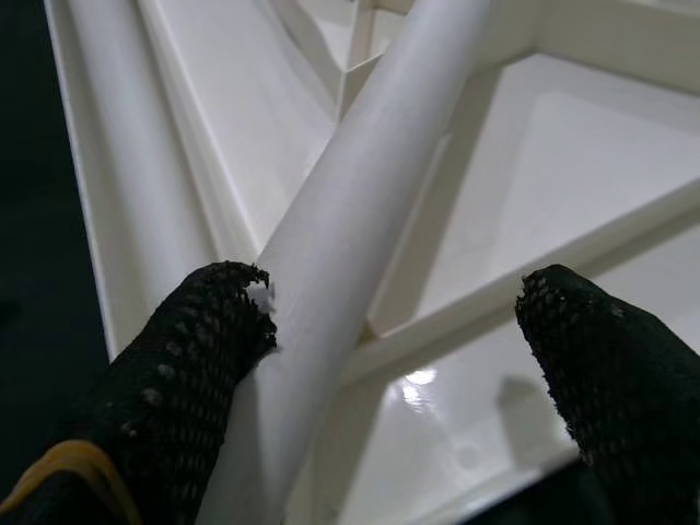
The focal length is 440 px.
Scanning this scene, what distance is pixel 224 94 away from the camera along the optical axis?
22.4 centimetres

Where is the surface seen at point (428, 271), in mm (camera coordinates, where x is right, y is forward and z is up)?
(28, 163, -5)

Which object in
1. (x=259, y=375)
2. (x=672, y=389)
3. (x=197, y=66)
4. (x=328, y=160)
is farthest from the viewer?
(x=197, y=66)

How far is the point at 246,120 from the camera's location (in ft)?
0.700

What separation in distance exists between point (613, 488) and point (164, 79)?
0.257 metres

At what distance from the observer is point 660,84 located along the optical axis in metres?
0.206

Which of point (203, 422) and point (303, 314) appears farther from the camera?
point (303, 314)

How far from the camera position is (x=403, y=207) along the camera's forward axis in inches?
4.94

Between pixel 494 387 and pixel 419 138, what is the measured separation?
3.35 inches

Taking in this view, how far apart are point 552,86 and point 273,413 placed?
201mm

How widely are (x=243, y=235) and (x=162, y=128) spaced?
7.9cm

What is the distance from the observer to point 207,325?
74 millimetres

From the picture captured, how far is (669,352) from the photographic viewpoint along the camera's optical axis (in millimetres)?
65

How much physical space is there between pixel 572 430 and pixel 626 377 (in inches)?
0.89

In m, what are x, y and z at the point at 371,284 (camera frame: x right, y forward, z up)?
(0.005, 0.114, -0.007)

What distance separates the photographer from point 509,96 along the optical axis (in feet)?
0.680

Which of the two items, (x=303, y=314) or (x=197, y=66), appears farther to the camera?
(x=197, y=66)

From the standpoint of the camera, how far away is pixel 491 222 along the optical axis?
0.564 feet

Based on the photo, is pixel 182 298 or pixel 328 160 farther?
pixel 328 160

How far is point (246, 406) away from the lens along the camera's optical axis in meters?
0.083

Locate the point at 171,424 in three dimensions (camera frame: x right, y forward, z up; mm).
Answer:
(-25, 60, -23)

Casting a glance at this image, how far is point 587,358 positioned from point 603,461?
0.054 feet

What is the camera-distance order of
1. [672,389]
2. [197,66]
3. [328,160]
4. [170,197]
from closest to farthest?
1. [672,389]
2. [328,160]
3. [170,197]
4. [197,66]
